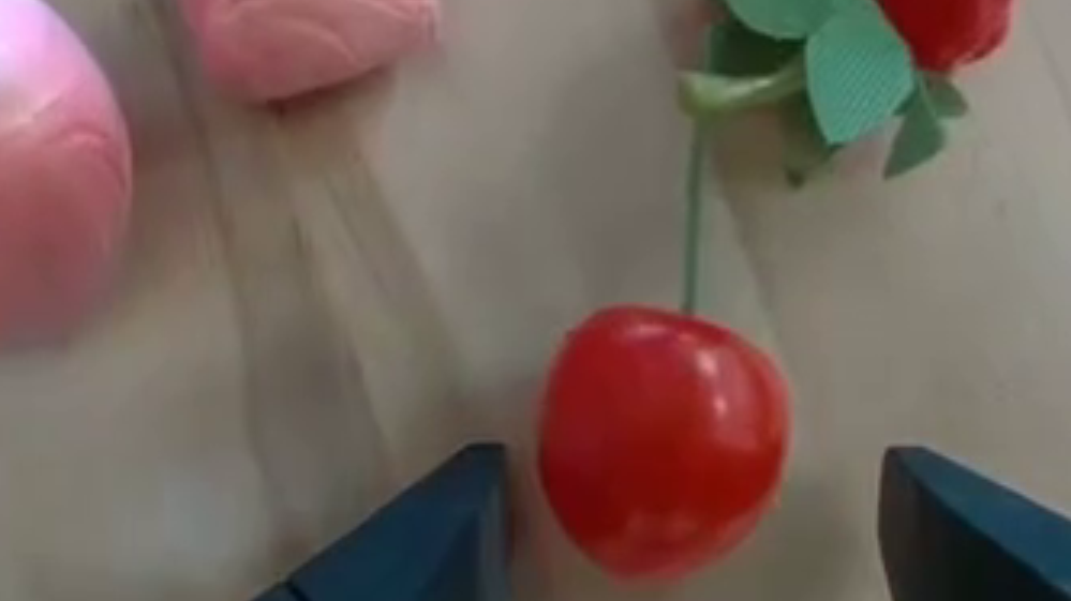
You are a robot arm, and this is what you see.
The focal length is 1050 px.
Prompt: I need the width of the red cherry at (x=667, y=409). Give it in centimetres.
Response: 2.3 centimeters

